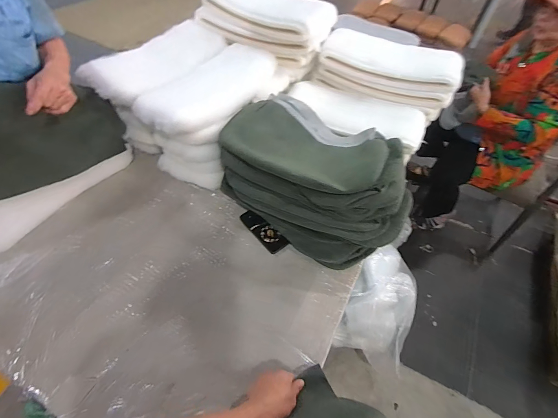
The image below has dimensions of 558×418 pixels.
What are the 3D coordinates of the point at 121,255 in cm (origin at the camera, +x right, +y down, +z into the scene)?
(-43.1, 12.9, 81.3)

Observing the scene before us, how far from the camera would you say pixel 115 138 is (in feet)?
3.025

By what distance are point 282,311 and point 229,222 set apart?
30.7cm

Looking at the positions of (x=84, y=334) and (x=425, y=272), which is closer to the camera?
(x=84, y=334)

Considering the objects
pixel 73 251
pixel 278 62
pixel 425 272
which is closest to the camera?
pixel 73 251

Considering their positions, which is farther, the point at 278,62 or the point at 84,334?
the point at 278,62

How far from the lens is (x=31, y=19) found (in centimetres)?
75.0

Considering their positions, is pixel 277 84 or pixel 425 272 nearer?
pixel 277 84

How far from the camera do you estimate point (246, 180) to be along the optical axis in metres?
0.812

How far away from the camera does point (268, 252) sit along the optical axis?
2.733 feet

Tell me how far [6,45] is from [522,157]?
1839mm

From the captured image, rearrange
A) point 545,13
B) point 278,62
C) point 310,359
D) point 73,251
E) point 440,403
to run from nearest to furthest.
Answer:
point 310,359 → point 73,251 → point 278,62 → point 545,13 → point 440,403

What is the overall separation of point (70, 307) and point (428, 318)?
1.485 metres

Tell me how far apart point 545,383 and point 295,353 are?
4.569 ft

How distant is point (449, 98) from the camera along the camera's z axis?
3.168 feet

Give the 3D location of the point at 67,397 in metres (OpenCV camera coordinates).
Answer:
(-0.444, 0.396, 0.620)

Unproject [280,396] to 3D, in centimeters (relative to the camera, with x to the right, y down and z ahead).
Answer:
(0.3, 35.5, 56.1)

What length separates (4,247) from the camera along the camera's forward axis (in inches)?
31.41

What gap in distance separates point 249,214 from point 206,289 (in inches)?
10.88

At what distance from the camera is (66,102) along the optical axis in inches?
28.85

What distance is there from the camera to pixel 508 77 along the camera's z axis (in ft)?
4.200

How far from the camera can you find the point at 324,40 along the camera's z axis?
40.23 inches

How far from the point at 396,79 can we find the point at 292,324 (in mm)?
862
